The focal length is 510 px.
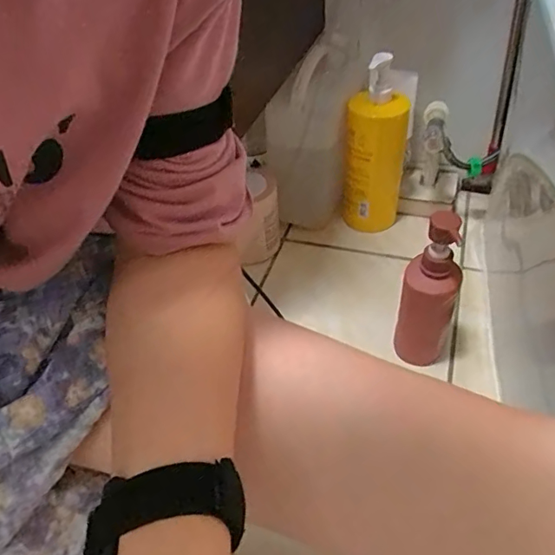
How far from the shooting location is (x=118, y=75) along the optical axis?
0.200m

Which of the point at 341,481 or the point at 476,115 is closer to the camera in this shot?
the point at 341,481

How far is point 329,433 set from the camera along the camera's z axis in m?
0.261

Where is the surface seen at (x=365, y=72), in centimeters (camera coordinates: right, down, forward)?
(14.3, -33.3, 82.2)

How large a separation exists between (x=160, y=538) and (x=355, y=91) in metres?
0.765

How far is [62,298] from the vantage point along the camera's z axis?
1.001 feet

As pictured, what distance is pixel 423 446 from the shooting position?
0.245 metres

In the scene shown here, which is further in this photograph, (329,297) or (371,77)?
(329,297)

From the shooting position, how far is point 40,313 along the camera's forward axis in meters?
0.296

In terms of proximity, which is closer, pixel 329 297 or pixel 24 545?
pixel 24 545

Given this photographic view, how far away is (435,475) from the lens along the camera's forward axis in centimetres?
23.8

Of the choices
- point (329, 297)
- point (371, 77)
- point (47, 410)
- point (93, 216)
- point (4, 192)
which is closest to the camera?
point (4, 192)

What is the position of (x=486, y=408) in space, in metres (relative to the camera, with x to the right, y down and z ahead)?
(0.106, 0.067, 0.258)

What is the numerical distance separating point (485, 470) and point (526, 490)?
18 millimetres

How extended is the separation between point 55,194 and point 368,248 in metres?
0.703

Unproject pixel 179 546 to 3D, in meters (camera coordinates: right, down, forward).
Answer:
(-0.035, 0.095, 0.179)

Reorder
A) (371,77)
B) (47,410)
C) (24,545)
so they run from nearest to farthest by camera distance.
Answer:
(47,410), (24,545), (371,77)

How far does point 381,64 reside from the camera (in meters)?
0.736

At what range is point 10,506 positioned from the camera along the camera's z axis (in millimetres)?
282

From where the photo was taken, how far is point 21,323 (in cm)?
29.0

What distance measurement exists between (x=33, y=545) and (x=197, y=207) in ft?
0.833

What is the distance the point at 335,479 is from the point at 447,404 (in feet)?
0.227
